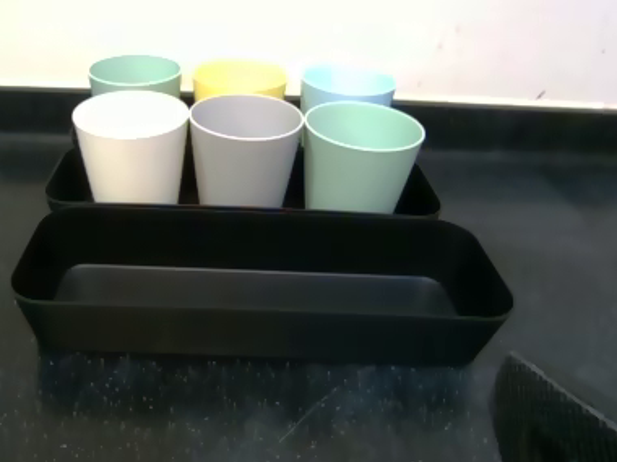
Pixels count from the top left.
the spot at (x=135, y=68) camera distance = 17 in
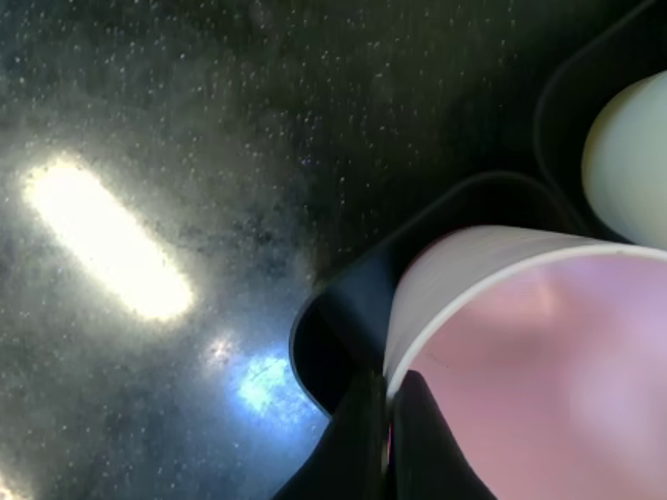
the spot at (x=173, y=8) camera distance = 6 in
